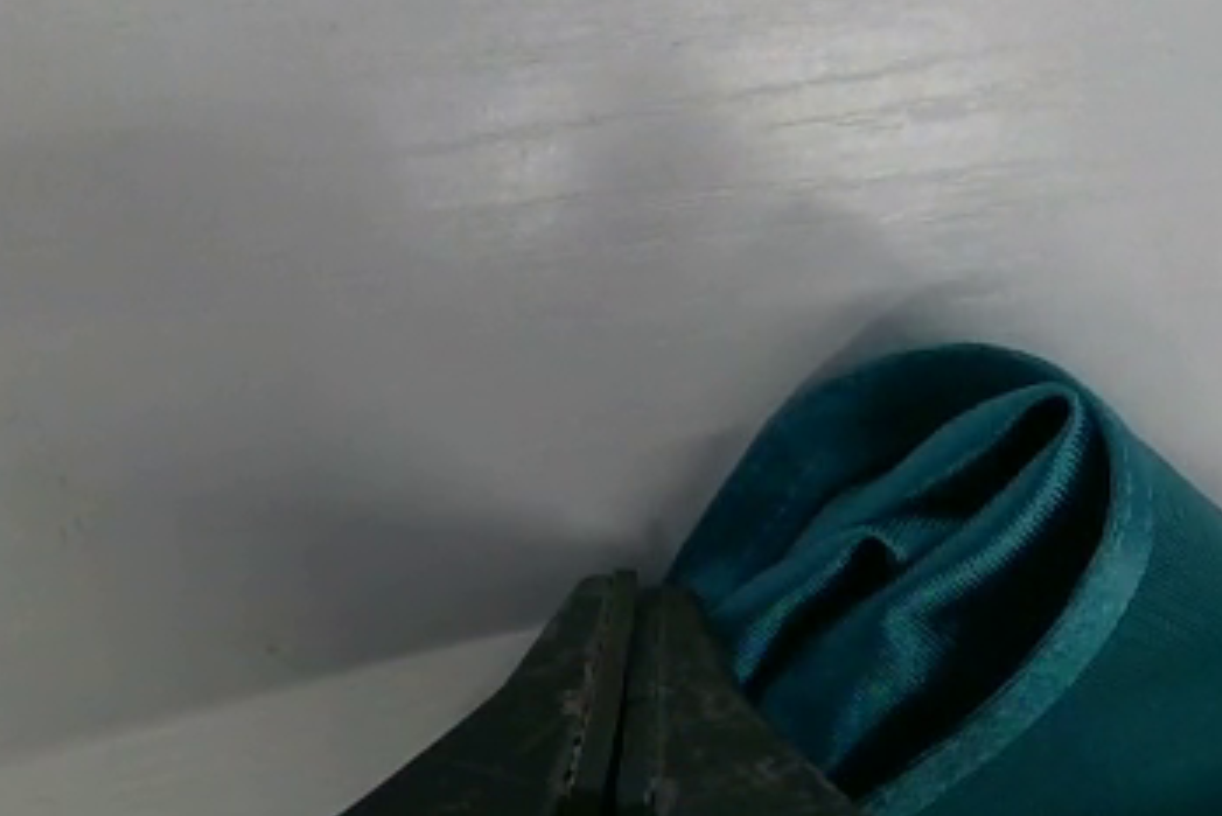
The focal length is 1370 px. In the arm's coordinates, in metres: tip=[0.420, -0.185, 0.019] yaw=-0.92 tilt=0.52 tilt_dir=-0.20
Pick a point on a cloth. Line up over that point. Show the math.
Cloth: at (1020, 642)
Going straight down, the gripper lands at: (622, 577)
Gap right in the picture ≈ 0.032 m
Gap up in the picture ≈ 0.003 m
Picture right, in the arm's axes = (cos(yaw), sin(yaw)) = (cos(-0.92), sin(-0.92)) = (0.606, -0.796)
Picture up, in the arm's axes = (-sin(yaw), cos(yaw)) = (0.796, 0.606)
Move = gap right × picture right + gap up × picture up = 0.032 × (0.606, -0.796) + 0.003 × (0.796, 0.606) = (0.022, -0.024) m
Target = tip + move = (0.420, -0.185) + (0.022, -0.024) = (0.442, -0.209) m
Length of the move = √(0.022² + (-0.024)²) = 0.033 m
Already lined up (within 0.02 m)? 0.033 ≥ 0.02, so no
